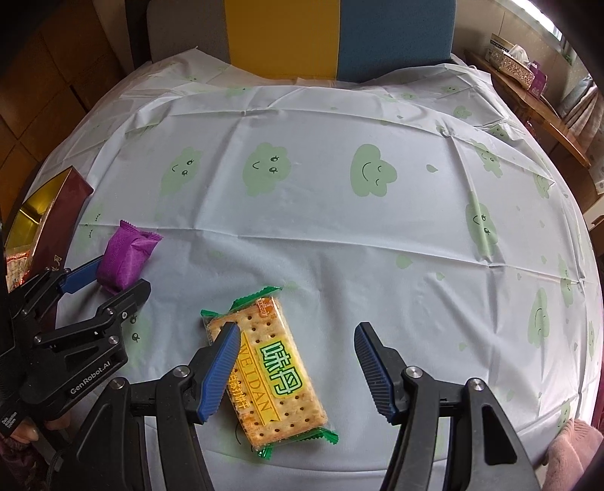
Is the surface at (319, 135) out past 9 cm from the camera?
Yep
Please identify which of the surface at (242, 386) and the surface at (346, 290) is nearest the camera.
The surface at (242, 386)
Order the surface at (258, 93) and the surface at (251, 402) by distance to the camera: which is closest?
The surface at (251, 402)
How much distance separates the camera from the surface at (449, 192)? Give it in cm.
18.4 cm
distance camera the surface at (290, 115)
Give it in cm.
22.6 cm
